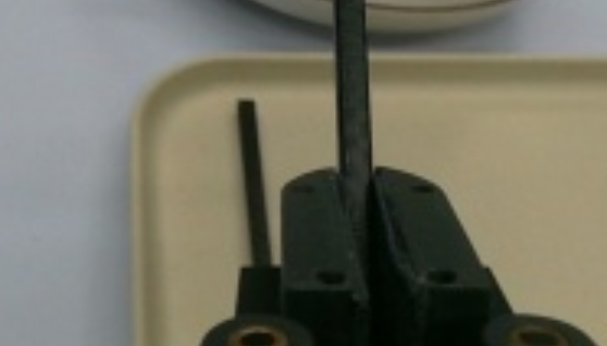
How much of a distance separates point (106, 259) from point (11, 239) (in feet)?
0.09

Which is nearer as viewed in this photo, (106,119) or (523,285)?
(523,285)

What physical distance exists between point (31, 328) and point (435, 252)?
131 mm

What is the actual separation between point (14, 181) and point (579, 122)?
0.20 meters

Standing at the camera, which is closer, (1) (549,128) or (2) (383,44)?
(1) (549,128)

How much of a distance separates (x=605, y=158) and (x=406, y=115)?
0.07m

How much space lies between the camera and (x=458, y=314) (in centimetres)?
7.6

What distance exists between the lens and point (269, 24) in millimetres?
280

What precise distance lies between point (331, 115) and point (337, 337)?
17.2 cm

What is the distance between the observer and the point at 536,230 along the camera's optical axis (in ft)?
0.73

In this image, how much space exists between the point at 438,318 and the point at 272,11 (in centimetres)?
22.7

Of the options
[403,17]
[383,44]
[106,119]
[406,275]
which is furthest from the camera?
[383,44]

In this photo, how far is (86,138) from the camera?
22.4 cm

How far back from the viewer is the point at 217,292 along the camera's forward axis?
19.0 centimetres

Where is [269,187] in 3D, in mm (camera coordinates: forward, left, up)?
(218, 11, -5)

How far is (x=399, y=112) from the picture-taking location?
9.93 inches

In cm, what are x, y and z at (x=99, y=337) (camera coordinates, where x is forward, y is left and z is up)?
(17.8, 5.2, -4.2)

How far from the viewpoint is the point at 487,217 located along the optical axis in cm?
22.5

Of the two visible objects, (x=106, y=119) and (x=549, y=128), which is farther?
(x=549, y=128)

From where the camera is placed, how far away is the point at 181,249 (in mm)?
197

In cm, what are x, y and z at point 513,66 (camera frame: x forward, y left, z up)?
(26.8, -7.9, 4.0)

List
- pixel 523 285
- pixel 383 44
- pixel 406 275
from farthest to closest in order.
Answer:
pixel 383 44 > pixel 523 285 > pixel 406 275

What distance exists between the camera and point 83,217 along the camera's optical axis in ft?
0.67
